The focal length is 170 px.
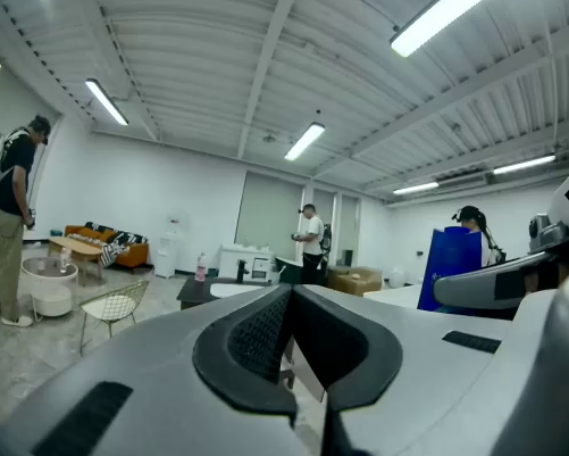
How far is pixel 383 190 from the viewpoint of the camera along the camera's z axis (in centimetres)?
442.9

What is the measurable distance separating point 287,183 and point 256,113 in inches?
83.07

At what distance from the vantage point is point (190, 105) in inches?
76.65

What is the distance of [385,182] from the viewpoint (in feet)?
12.306

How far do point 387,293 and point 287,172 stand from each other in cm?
325.8

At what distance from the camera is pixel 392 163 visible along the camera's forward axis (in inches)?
115.50

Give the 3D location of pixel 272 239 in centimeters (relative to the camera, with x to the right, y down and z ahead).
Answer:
(-28.3, 26.3, 390.9)

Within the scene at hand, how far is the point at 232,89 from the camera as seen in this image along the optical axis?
1.635 m

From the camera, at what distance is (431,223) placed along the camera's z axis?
375.8 cm

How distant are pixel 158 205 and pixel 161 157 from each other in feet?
3.396

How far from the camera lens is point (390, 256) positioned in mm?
4866

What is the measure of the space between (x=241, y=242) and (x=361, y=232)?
3.216 meters

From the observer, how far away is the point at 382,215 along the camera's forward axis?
4.878 m

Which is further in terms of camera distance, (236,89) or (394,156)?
(394,156)

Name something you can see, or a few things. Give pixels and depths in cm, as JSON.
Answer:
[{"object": "cabinet", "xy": [191, 292], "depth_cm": 92.3}]

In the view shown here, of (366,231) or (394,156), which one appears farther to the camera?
(366,231)

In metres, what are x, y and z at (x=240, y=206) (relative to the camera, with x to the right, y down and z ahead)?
(-0.967, -0.458, 3.639)

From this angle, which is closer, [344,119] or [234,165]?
[344,119]
